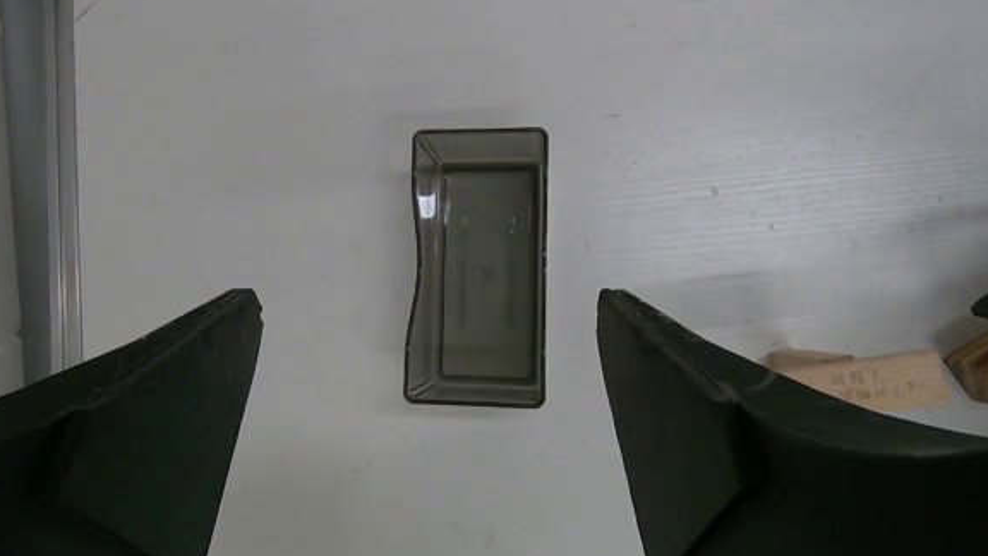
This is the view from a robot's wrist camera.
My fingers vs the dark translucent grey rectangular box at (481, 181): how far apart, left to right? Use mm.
right: 28 millimeters

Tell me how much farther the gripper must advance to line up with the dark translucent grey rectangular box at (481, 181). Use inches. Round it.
9 inches

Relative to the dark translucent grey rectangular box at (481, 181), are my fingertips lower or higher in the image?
lower

